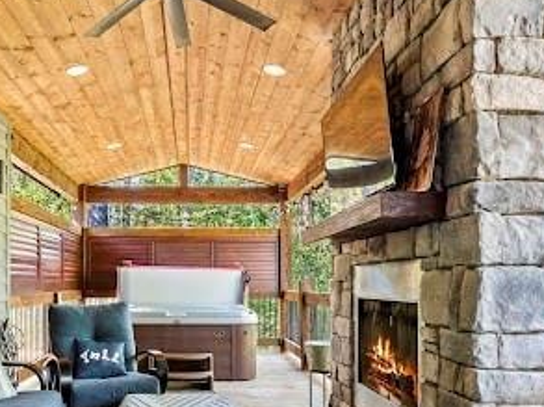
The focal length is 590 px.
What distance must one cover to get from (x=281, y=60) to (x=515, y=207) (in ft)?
9.79

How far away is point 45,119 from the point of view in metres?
5.90

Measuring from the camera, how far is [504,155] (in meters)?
2.28

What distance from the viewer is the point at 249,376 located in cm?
643

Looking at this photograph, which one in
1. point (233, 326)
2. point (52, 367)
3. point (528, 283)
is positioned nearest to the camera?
point (528, 283)

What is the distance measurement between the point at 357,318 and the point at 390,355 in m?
0.56

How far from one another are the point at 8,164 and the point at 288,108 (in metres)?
2.74

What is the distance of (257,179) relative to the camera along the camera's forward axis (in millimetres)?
9198

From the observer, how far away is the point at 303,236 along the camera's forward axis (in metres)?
3.85

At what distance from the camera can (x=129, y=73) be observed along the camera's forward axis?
5.24 metres

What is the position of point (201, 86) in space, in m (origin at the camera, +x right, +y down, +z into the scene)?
(-0.69, -1.08, 5.76)

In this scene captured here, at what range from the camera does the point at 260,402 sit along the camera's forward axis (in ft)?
17.3

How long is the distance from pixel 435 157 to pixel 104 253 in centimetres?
722

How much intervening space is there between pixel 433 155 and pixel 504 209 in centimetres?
38

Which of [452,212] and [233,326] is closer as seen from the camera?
[452,212]

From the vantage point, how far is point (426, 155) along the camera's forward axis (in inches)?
101

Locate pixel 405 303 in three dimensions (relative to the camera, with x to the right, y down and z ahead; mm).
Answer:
(613, 484, 2880)

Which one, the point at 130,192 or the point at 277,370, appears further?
the point at 130,192

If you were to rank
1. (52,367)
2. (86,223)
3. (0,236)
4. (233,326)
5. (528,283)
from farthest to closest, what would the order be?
(86,223) > (233,326) > (0,236) > (52,367) > (528,283)

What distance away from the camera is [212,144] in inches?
309

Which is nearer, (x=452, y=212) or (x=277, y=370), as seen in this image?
(x=452, y=212)

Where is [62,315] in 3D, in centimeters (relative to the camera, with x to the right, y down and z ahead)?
(-160, 85, 427)

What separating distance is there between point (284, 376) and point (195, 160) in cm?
366
